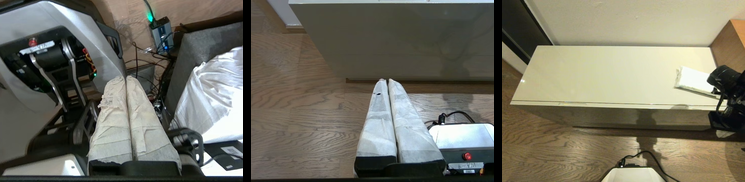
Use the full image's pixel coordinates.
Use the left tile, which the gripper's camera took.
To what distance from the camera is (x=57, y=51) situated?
0.669 m

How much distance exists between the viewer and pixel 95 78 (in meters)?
0.793

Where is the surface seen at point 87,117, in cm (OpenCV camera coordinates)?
(-15.1, 12.2, 74.1)

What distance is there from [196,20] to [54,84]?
2.704ft

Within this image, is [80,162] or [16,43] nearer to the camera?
[80,162]

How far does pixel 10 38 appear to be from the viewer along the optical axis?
530 mm

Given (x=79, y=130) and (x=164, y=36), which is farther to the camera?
(x=164, y=36)

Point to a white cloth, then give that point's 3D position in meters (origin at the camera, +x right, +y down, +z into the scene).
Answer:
(228,96), at (0.411, 0.023, 0.665)

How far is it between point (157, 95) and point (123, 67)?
26.50 inches

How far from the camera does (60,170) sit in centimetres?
38.2

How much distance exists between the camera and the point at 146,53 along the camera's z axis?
41.94 inches

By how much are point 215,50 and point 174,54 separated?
338 mm

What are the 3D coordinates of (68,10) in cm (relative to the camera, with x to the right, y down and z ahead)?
(-16.4, -24.9, 50.1)

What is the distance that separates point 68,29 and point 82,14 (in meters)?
0.068

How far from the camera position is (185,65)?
89.2 cm

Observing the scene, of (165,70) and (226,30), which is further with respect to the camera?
(165,70)

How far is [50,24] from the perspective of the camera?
0.519m

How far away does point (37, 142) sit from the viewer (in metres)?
0.502
